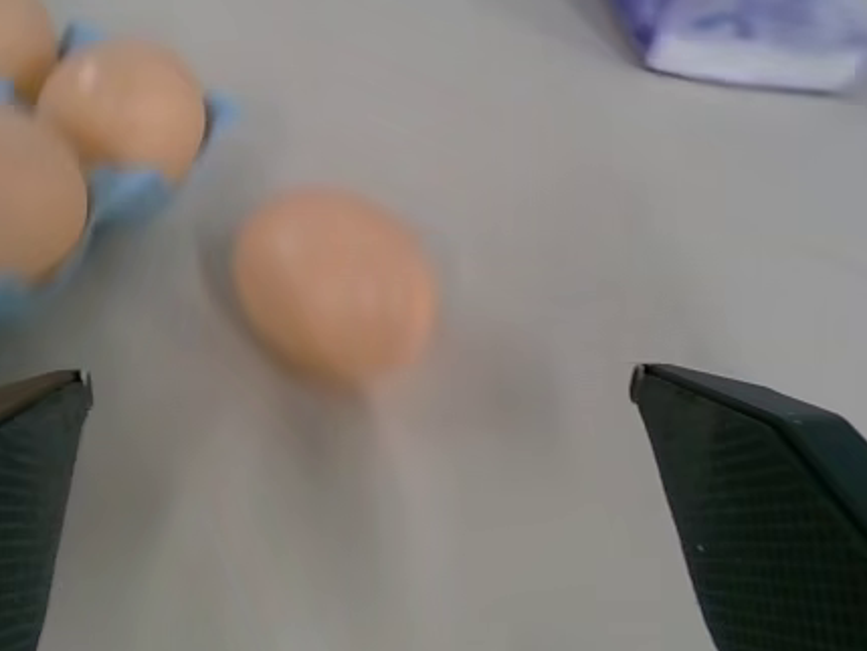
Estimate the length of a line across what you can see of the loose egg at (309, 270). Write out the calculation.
Physical span ≈ 4.8 cm
Opposite edges: (241, 229), (427, 341)
Span in the image = sqrt((427 - 241)^2 + (341 - 229)^2) = 217 px
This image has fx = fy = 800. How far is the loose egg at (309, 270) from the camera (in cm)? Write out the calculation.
Distance = focal length * physical span / span in the image = 800 * 4.8 / 217 = 17.7 cm
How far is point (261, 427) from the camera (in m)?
0.17
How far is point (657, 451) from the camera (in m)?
0.10
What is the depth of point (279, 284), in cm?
17.1
